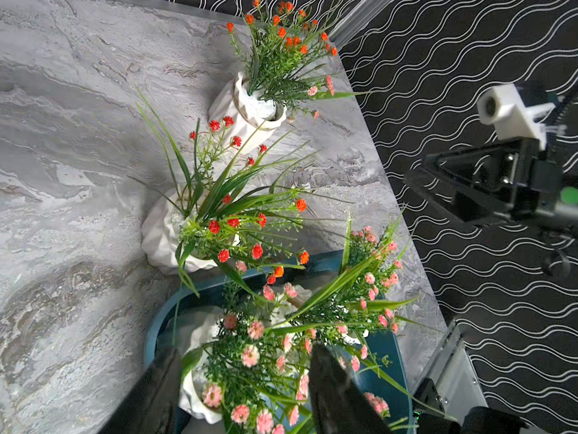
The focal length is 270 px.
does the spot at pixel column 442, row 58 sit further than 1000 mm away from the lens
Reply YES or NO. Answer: NO
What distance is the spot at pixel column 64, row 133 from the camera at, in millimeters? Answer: Roughly 252 mm
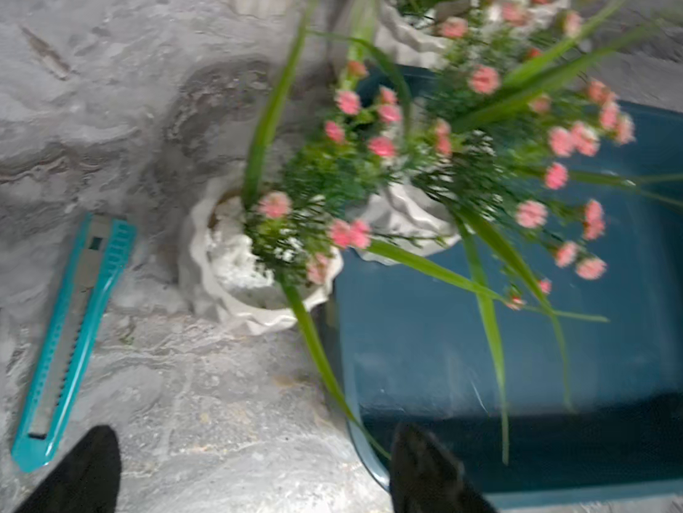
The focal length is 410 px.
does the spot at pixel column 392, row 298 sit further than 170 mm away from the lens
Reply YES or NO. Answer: YES
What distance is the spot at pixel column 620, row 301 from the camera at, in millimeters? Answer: Roughly 424 mm
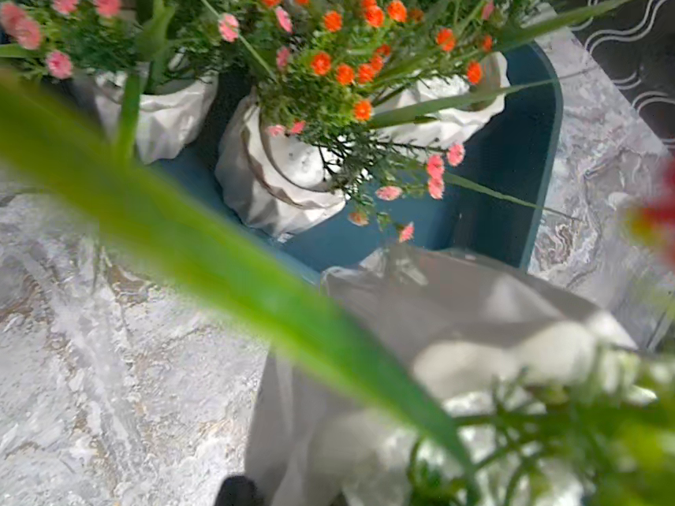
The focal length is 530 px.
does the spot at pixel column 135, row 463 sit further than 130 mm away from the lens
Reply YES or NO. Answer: YES
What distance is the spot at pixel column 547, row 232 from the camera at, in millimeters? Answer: Roughly 482 mm
